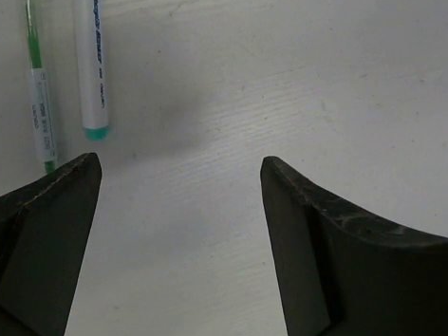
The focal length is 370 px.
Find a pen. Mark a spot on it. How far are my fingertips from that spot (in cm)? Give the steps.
Where the fingertips would meet: pixel (178, 163), depth ≈ 14.9 cm
Pen: pixel (90, 32), depth ≈ 18.8 cm
Forward = object depth - fingertip depth = 18.8 - 14.9 = 3.9 cm
Right of the fingertips ≈ -4.6 cm
Down from the fingertips ≈ -6.2 cm
Total distance = √(forward² + right² + down²) = √(3.9² + (-4.6)² + (-6.2)²) = 8.6 cm
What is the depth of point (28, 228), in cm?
8.7
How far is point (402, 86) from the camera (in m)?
0.226
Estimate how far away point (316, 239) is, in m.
0.080
